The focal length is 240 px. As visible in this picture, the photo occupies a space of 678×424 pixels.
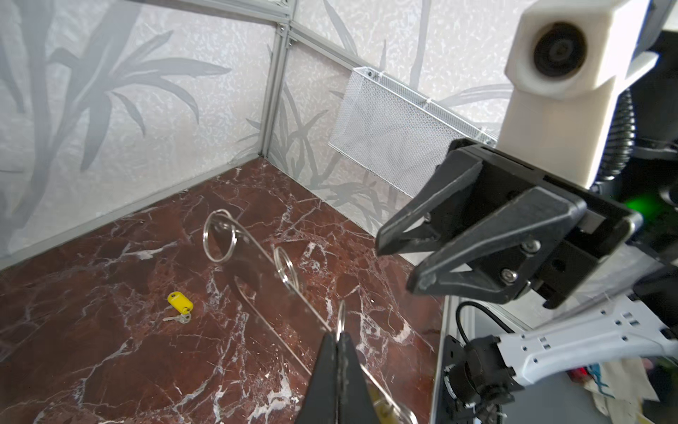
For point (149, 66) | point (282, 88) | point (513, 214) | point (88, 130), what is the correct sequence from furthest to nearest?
point (282, 88)
point (149, 66)
point (88, 130)
point (513, 214)

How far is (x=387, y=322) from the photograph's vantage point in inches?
21.69

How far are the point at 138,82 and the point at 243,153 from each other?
1.175 feet

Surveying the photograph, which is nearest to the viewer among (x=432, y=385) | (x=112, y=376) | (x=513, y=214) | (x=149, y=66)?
(x=513, y=214)

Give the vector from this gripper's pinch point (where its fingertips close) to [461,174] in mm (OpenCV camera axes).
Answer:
(73, -71, 44)

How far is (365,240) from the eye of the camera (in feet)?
2.343

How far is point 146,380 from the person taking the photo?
34.1 centimetres

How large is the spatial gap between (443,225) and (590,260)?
70mm

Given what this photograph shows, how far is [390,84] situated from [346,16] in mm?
192

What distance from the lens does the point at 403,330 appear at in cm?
55.4

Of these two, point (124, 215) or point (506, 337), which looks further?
point (124, 215)

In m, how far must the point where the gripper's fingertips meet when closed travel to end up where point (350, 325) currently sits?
0.456

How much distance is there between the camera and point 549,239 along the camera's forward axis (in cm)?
11.5

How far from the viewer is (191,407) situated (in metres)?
0.338

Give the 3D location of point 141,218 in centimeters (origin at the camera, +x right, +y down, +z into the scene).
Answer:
(-41.5, 1.5, 50.2)

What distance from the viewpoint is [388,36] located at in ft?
1.835

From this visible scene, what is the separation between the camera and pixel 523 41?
0.333 ft

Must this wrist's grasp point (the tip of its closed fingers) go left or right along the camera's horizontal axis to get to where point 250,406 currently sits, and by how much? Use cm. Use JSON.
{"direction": "left", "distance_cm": 13.3}

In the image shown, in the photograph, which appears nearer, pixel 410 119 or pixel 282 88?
pixel 410 119

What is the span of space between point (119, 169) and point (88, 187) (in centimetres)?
5.8

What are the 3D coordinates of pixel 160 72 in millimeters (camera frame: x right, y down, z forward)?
(-341, -249, 456)

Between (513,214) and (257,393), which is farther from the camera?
(257,393)

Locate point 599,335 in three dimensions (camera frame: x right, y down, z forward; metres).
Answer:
(0.369, 0.163, 0.335)

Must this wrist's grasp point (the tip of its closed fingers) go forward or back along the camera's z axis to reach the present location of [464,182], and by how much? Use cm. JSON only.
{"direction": "forward", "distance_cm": 4.7}

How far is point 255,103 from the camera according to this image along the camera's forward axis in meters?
0.718

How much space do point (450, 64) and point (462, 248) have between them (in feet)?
1.861

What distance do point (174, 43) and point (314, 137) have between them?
0.399m
